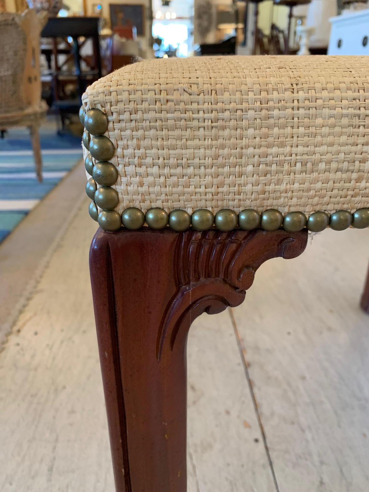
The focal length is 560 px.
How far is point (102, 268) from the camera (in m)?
1.57
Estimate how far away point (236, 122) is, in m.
1.53
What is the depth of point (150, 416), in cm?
162.6
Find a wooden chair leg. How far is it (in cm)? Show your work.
Position in the image: (36, 150)
Opposite edges: (34, 124), (40, 182)
Size in the image = √((40 - 34)² + (182 - 124)²) = 58 px
Actual size ≈ 32.8 cm
Distance from the camera = focal length × actual size / size in the image = 560 × 32.8 / 58 = 316.7 cm
